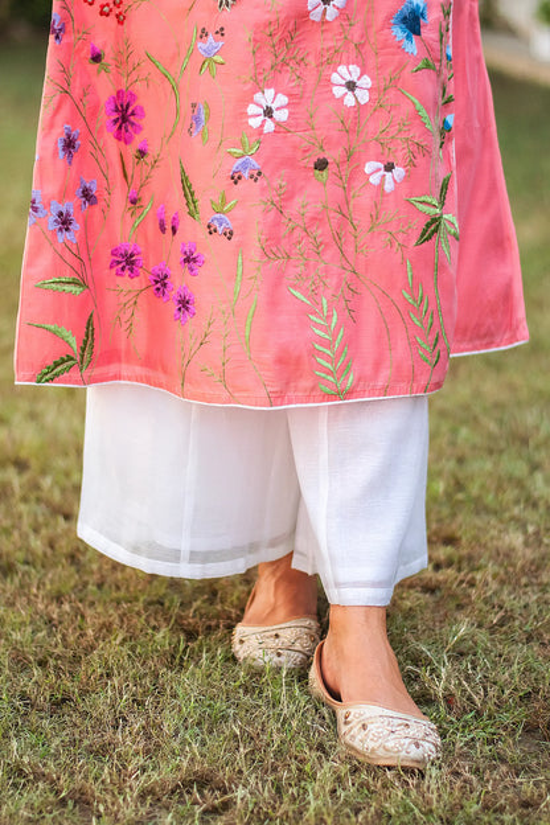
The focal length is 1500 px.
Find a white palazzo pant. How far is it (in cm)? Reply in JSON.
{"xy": [258, 487], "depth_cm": 194.7}
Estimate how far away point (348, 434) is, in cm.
177.8
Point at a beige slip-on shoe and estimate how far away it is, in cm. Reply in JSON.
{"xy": [378, 729], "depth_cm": 175.4}
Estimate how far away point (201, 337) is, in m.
1.750
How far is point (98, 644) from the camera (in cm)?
203.9
